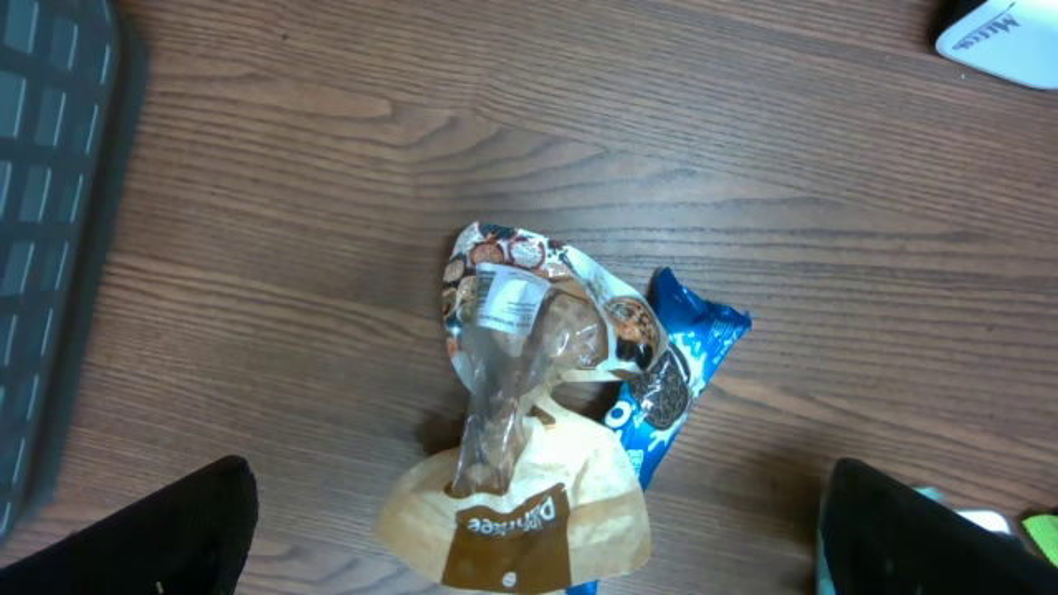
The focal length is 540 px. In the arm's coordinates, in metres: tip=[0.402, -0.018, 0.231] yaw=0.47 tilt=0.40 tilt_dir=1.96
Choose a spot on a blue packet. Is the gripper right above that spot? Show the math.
Blue packet: at (706, 324)
Spot straight below the gripper: (517, 343)
Error right in the picture ≈ 0.106 m
Error up in the picture ≈ 0.009 m
Picture right, in the arm's axes = (cos(yaw), sin(yaw)) = (cos(0.47), sin(0.47)) = (0.892, 0.453)
Picture up, in the arm's axes = (-sin(yaw), cos(yaw)) = (-0.453, 0.892)
Move = error right × picture right + error up × picture up = 0.106 × (0.892, 0.453) + 0.009 × (-0.453, 0.892) = (0.090, 0.056) m
Target = tip + move = (0.402, -0.018) + (0.090, 0.056) = (0.492, 0.038) m
Length of the move = √(0.090² + 0.056²) = 0.106 m
Lined up (within 0.02 m)? 0.106 ≥ 0.02, so no
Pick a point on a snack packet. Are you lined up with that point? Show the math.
Snack packet: at (513, 518)
Spot straight below the gripper: (517, 343)
Error right in the picture ≈ -0.002 m
Error up in the picture ≈ -0.096 m
Picture right, in the arm's axes = (cos(yaw), sin(yaw)) = (cos(0.47), sin(0.47)) = (0.892, 0.453)
Picture up, in the arm's axes = (-sin(yaw), cos(yaw)) = (-0.453, 0.892)
Move = error right × picture right + error up × picture up = -0.002 × (0.892, 0.453) + (-0.096) × (-0.453, 0.892) = (0.042, -0.087) m
Target = tip + move = (0.402, -0.018) + (0.042, -0.087) = (0.444, -0.105) m
Length of the move = √(0.042² + (-0.087)²) = 0.097 m
Lined up (within 0.02 m)? 0.097 ≥ 0.02, so no
